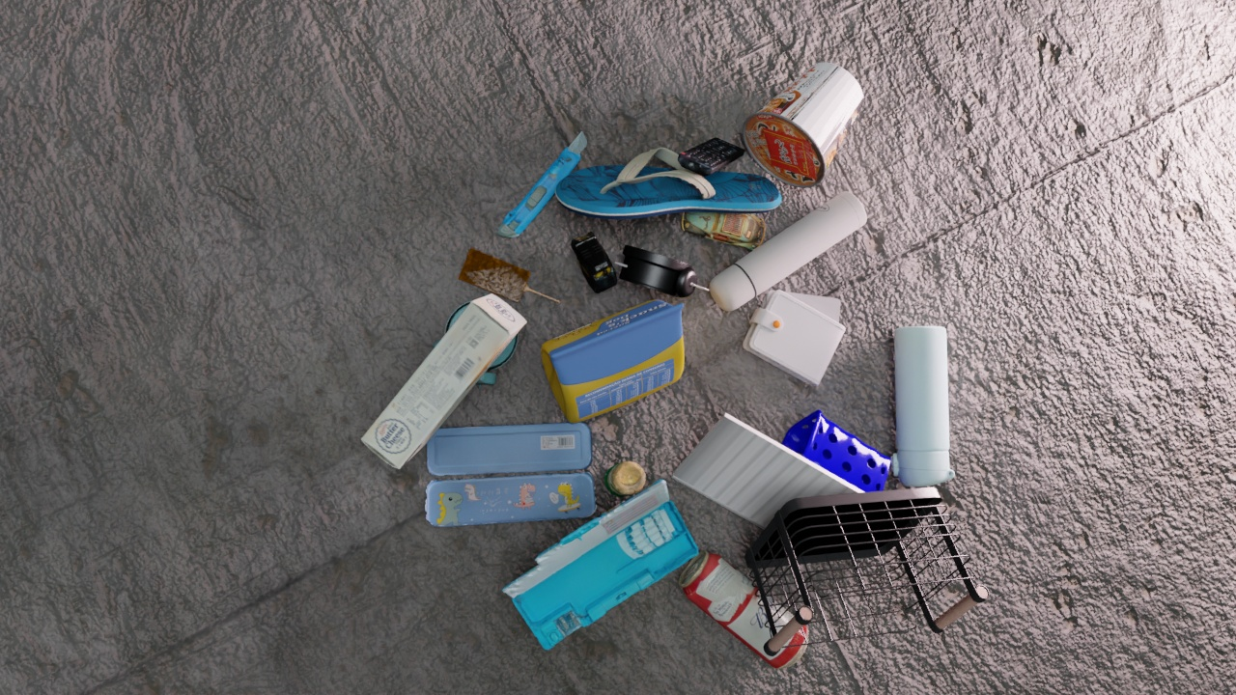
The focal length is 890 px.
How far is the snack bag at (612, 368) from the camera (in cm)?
103.4
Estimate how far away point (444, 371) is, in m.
0.99
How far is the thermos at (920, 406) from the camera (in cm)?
115.3
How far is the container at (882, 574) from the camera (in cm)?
104.2
